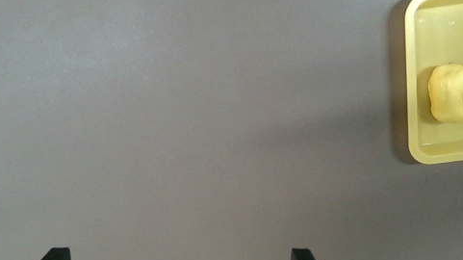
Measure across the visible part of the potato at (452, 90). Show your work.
True size ≈ 8.8 cm
Endpoints: (449, 63), (457, 122)
Size in pixels = √((457 − 449)² + (122 − 63)²) = 60 px
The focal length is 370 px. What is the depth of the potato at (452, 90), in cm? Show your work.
Depth = focal length × true size / size in pixels = 370 × 8.8 / 60 = 54.3 cm
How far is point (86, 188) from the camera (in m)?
0.63
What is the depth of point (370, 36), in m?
0.57
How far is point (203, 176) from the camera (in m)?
0.62
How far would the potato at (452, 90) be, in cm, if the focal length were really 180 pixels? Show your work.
Depth = focal length × true size / size in pixels = 180 × 8.8 / 60 = 26.4 cm
